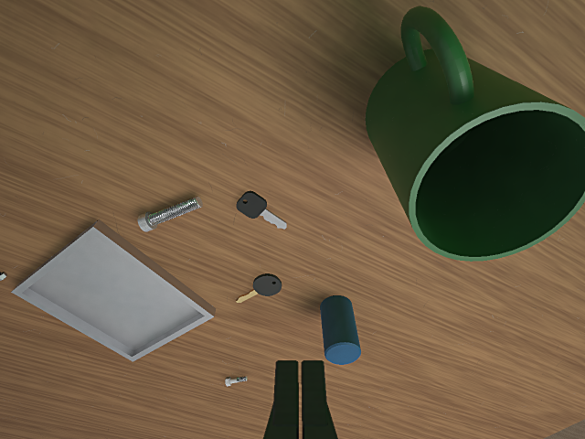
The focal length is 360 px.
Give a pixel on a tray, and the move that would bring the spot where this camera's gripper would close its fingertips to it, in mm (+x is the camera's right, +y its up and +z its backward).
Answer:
(114, 294), offset (-181, -24, -237)

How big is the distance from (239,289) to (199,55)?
0.22 meters

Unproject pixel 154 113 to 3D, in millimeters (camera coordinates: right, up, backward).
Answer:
(-99, 76, -254)

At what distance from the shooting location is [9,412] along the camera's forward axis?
0.49 meters

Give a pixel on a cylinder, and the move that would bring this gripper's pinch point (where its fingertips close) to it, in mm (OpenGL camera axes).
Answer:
(339, 330), offset (41, -51, -209)

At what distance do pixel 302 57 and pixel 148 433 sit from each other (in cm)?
56.7

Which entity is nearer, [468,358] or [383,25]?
[383,25]

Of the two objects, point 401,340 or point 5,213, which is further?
point 401,340

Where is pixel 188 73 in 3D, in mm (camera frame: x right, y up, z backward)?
(-70, 98, -239)

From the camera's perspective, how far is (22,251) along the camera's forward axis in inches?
12.87

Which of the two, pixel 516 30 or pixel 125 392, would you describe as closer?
pixel 516 30

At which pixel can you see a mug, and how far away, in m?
[486, 166], 0.232 m

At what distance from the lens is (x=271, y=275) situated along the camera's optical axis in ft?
1.13

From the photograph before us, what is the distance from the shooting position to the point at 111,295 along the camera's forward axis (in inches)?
14.07

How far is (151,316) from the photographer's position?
37.7 centimetres

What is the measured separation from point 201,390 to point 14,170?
33.7 cm

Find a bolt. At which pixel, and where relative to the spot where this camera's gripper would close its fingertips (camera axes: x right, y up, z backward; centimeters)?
(167, 213), offset (-10.5, 5.6, -17.1)

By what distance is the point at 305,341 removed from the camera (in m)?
0.41

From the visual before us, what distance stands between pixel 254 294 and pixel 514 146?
0.25 metres

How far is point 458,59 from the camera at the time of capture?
0.14m

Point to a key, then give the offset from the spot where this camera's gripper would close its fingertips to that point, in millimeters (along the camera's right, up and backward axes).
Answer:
(258,208), offset (-31, 60, -180)

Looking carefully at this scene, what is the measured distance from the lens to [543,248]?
0.33 meters
